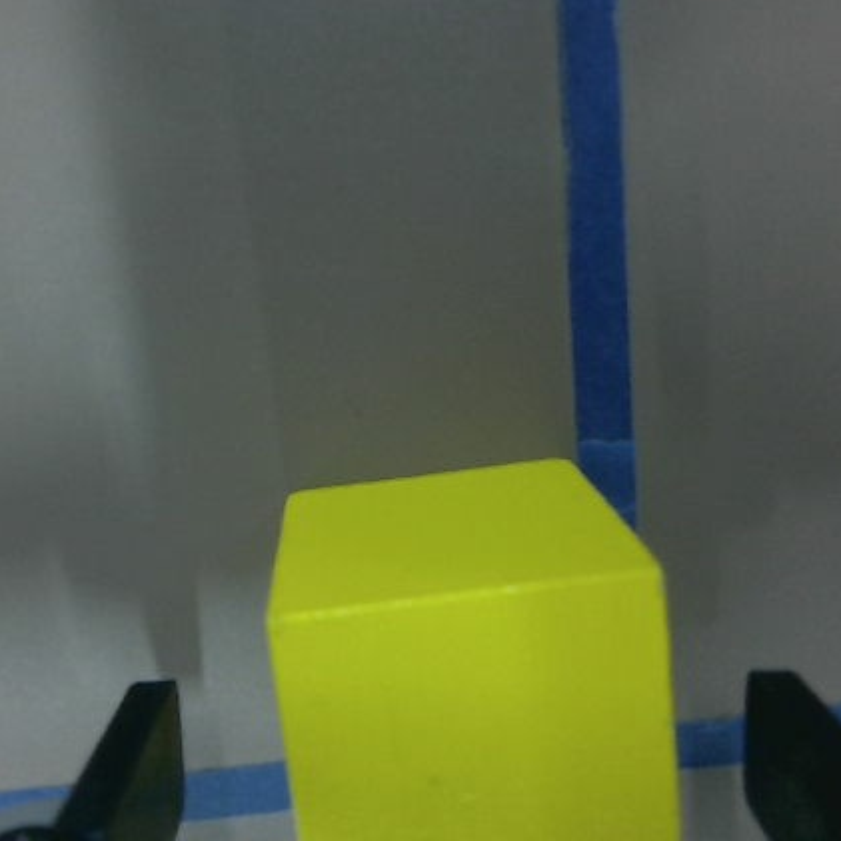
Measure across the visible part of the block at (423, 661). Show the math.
Physical size: about 4.9 cm
Edge pixels: (275, 671), (667, 646)
Apparent size = sqrt((667 - 275)^2 + (671 - 646)^2) = 393 px
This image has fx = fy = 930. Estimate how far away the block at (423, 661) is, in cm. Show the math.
Distance from the camera = focal length * physical size / apparent size = 930 * 4.9 / 393 = 11.6 cm
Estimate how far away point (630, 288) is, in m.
0.159
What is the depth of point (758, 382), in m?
0.163
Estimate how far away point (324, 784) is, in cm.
11.7
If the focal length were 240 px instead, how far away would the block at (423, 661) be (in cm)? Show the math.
Distance from the camera = focal length * physical size / apparent size = 240 * 4.9 / 393 = 3.0 cm
